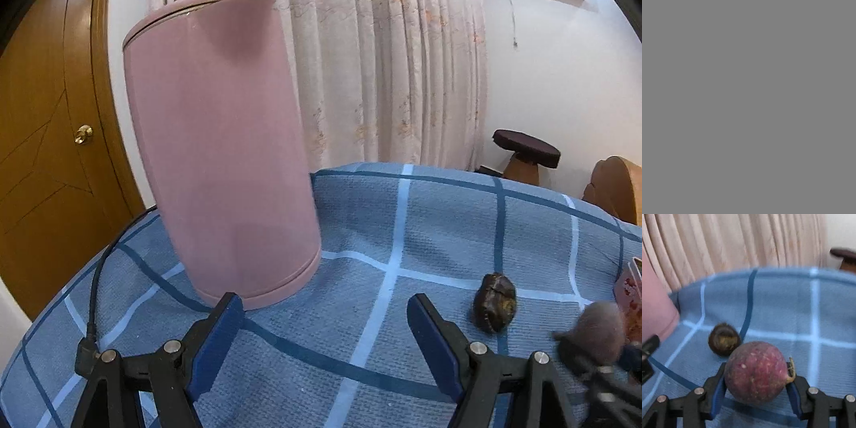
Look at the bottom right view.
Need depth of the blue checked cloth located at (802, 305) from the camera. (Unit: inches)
Roughly 7.2 inches from the viewpoint.
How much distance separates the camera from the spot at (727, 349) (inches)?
About 6.5 inches.
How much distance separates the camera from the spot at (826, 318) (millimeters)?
Its depth is about 167 millimeters.
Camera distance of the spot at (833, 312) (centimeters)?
It's roughly 16.3 centimeters from the lens.
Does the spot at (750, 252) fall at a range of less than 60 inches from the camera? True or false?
True.
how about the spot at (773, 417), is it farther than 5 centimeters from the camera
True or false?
True.
